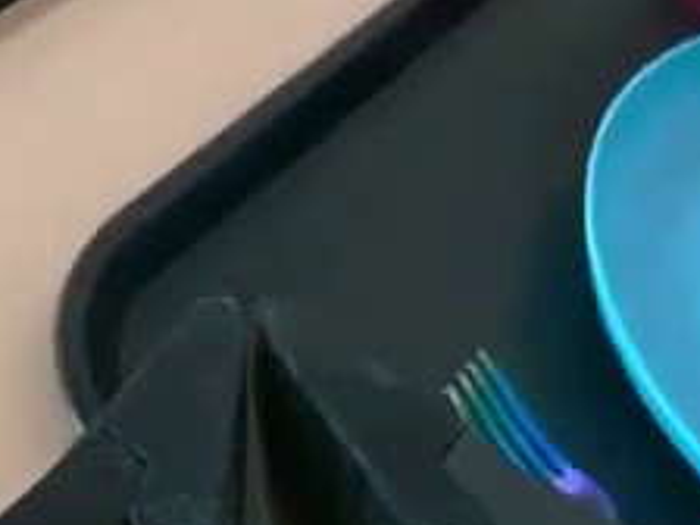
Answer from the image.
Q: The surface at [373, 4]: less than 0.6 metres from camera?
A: yes
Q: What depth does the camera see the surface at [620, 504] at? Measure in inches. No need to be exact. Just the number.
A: 14
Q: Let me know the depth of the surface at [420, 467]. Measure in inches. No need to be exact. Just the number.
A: 3
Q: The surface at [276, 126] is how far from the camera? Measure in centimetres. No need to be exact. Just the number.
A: 39
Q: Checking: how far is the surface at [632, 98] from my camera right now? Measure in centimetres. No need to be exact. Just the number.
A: 42
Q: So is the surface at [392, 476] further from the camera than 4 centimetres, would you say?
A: yes
